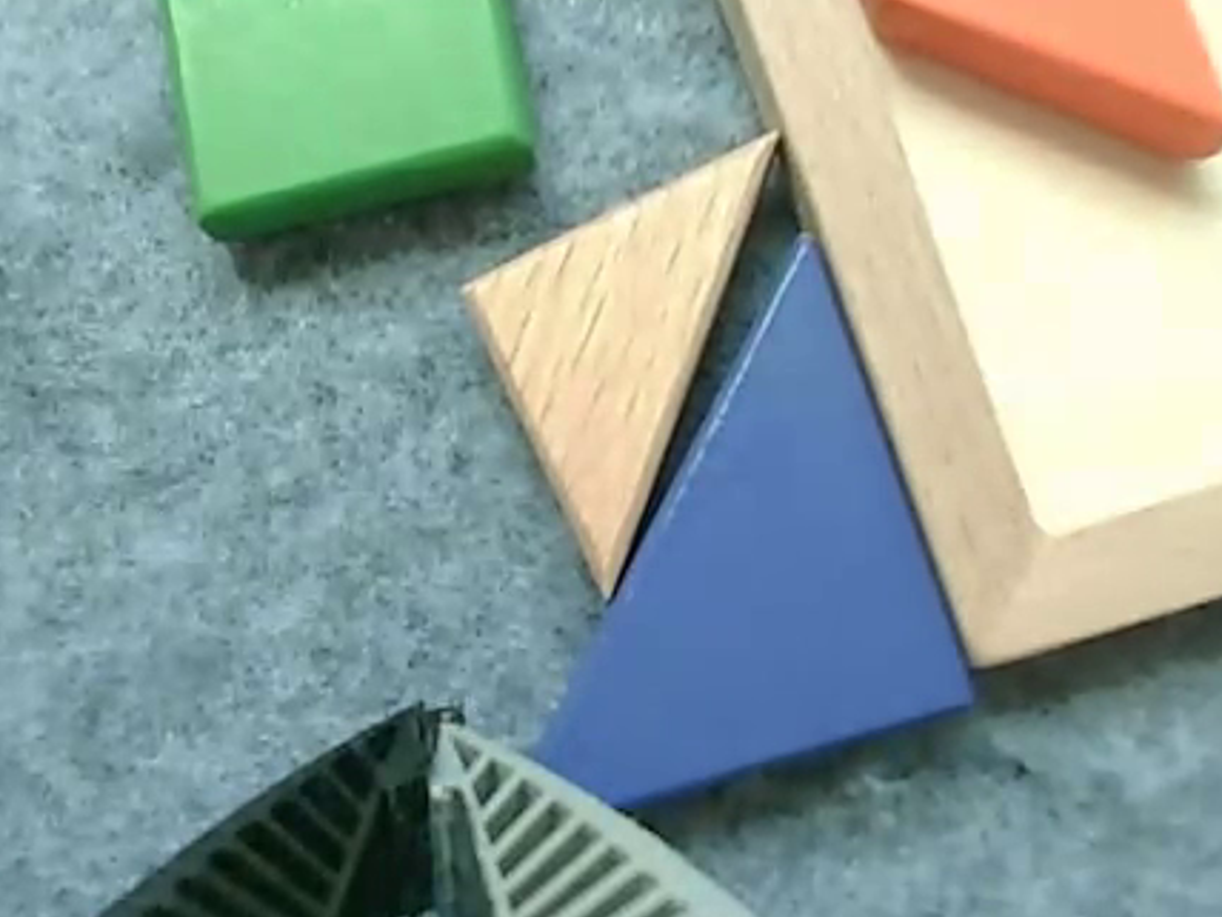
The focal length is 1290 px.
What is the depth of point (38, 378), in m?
0.140
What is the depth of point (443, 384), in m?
0.135
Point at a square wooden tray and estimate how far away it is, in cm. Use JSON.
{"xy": [1126, 349], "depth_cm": 12.3}
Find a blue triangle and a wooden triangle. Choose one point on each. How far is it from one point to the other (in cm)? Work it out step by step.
Blue triangle: pixel (778, 627), depth ≈ 12.0 cm
Wooden triangle: pixel (595, 321), depth ≈ 12.5 cm
Offset across the image ≈ 3.4 cm
Depth offset = 12.5 - 12.0 = 0.5 cm
Straight-line distance = √(offset across the image² + depth offset²) = √(3.4² + 0.5²) = 3.4 cm
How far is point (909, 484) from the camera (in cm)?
12.0
